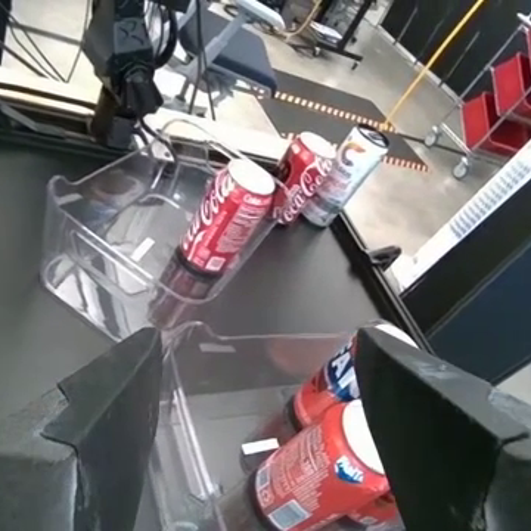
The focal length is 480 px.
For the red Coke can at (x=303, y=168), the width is 6.0 centimeters.
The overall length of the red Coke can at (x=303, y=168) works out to 12.1 centimeters.
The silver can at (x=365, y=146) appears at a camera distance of 63.4 centimeters.
